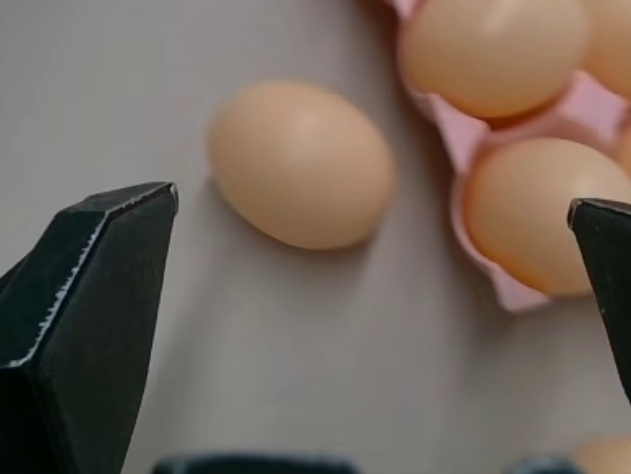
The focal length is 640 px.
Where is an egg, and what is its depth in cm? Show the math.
Location: (300, 164)
Endpoints: (226, 104), (377, 225)
Apparent span = √((377 − 226)² + (225 − 104)²) = 193 px
Real span ≈ 4.9 cm
Depth = focal length × real span / apparent span = 640 × 4.9 / 193 = 16.2 cm
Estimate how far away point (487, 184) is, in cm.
16.4
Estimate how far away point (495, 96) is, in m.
0.167
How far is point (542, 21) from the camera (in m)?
0.167
